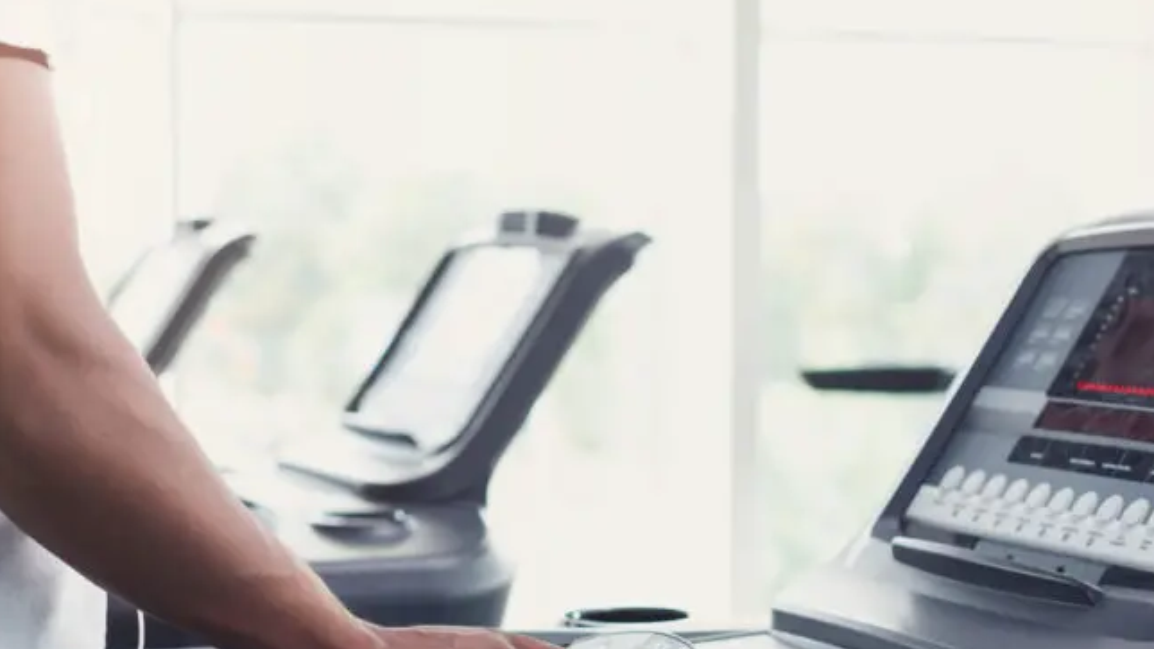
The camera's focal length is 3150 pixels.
Query: Give the depth of the treadmill console seen at 468,361 relative to the camera. [meters] Answer in JSON.
Result: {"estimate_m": 2.81}
